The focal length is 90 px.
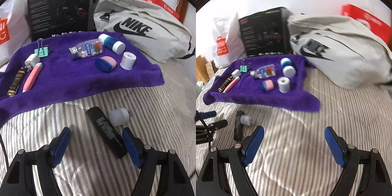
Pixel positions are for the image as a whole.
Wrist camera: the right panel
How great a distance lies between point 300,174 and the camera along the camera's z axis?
127 millimetres

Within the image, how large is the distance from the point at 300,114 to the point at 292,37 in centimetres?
31.6

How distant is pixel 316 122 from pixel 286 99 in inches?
3.26

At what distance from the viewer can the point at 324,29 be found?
0.753 feet

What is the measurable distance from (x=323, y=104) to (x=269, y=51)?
0.338m

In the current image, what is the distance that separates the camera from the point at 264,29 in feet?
0.990

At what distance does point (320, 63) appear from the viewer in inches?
10.35

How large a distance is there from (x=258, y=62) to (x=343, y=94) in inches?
13.30

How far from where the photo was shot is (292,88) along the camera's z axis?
0.837 feet

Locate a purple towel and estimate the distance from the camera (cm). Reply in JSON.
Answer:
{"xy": [247, 95], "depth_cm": 20.7}

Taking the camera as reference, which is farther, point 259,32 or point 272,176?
point 259,32

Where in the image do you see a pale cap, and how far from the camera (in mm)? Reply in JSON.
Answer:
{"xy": [245, 119], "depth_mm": 186}

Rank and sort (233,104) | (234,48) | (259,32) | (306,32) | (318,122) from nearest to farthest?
(318,122) < (233,104) < (306,32) < (259,32) < (234,48)

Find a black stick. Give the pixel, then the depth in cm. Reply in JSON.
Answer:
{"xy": [238, 126], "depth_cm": 18.2}

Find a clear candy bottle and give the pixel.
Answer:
[263, 73]

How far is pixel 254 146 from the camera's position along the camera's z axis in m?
0.078

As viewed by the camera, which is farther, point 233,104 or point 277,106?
point 233,104

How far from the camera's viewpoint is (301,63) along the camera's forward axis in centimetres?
28.6

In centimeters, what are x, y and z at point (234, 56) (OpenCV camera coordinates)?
(-30.3, -21.5, 36.7)

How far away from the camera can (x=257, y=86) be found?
27.0 centimetres

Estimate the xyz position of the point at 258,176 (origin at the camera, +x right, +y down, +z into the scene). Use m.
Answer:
(-0.069, 0.151, 0.121)
